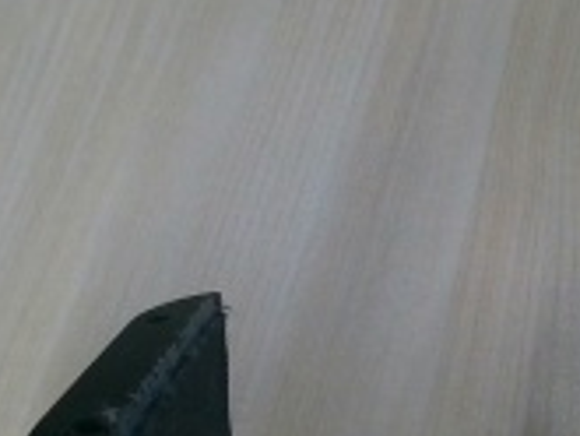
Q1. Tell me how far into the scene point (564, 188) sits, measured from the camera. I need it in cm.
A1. 16.1 cm

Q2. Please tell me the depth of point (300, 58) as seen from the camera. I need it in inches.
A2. 7.5 in

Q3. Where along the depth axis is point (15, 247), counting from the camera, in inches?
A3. 7.1 in

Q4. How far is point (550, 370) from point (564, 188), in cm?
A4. 4.2 cm

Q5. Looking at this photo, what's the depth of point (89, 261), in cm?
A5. 17.4 cm

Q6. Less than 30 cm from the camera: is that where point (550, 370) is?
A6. yep

